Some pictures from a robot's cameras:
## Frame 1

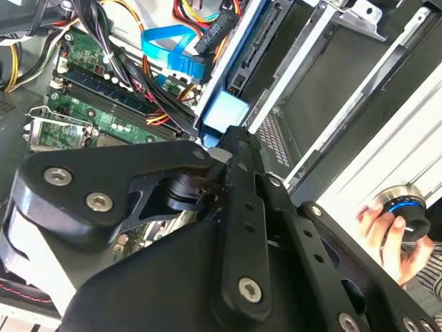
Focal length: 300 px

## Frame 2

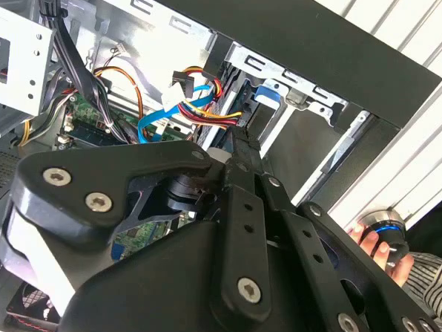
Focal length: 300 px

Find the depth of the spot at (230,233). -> around 3.0 inches
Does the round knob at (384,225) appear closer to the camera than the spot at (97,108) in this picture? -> no
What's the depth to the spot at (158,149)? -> around 4.1 inches
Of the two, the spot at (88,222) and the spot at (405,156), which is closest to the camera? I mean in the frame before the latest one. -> the spot at (88,222)
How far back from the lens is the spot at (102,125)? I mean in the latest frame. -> around 14.0 inches
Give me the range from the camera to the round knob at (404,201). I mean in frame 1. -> around 15.9 inches
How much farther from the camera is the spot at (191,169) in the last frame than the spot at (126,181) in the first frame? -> 1.0 inches
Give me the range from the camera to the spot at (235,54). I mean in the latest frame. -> around 6.6 inches
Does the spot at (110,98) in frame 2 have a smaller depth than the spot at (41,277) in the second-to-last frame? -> no
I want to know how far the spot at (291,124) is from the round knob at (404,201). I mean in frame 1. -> around 8.8 inches
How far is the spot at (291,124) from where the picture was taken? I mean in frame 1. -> around 12.1 inches
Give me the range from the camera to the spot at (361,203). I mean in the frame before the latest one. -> around 17.2 inches
